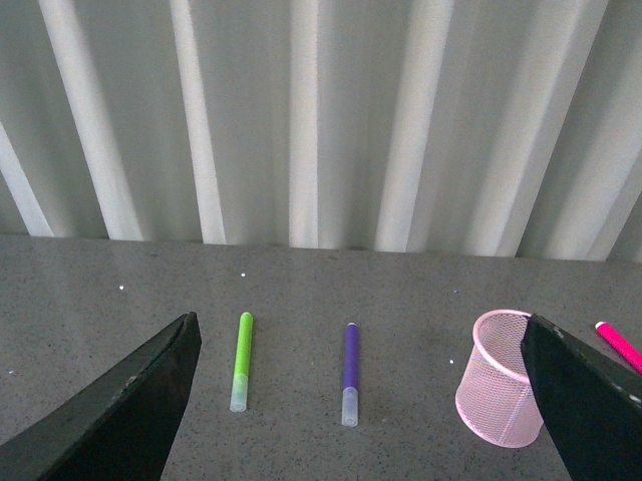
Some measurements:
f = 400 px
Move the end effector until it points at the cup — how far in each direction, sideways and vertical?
right by 141 millimetres, down by 204 millimetres
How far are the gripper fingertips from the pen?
about 352 millimetres
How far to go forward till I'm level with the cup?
about 162 millimetres
